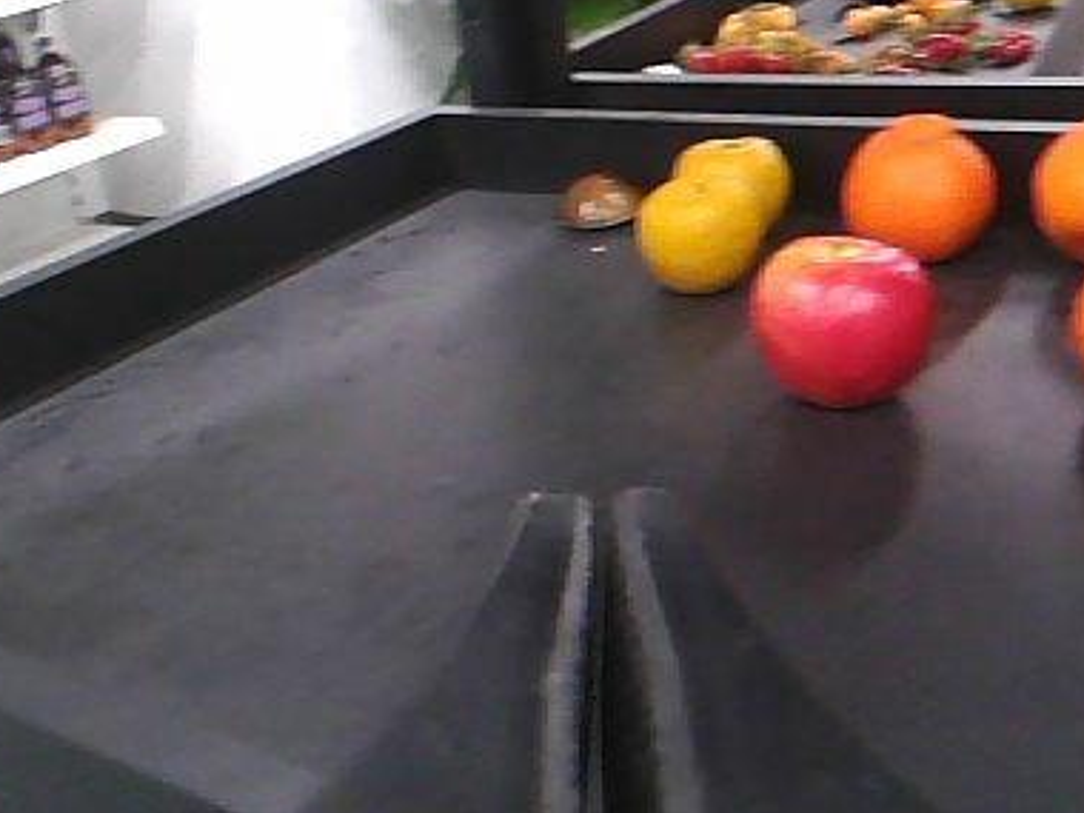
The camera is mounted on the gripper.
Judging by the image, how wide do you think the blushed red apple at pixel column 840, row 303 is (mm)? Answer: roughly 93 mm
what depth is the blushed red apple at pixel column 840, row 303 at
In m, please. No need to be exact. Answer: roughly 0.73 m
